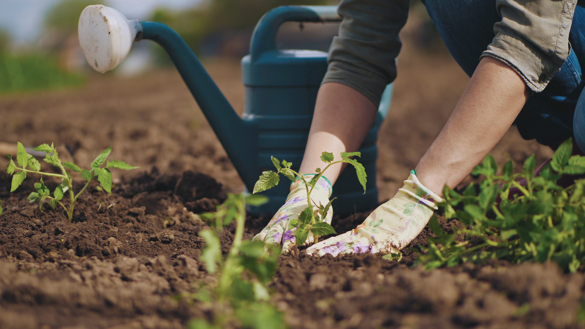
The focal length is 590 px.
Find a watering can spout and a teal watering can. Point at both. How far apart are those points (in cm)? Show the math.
Watering can spout: at (185, 66), depth ≈ 101.6 cm
Teal watering can: at (263, 92), depth ≈ 107.2 cm
Difference across the image ≈ 13.6 cm
Depth difference = 107.2 - 101.6 = 5.6 cm
Straight-line distance = √(difference across the image² + depth difference²) = √(13.6² + 5.6²) = 14.7 cm
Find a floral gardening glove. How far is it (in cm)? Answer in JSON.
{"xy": [386, 224], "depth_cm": 81.8}
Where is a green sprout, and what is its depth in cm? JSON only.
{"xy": [238, 272], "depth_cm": 65.1}
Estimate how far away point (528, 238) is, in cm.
68.1
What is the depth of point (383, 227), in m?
0.82
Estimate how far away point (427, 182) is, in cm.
81.2
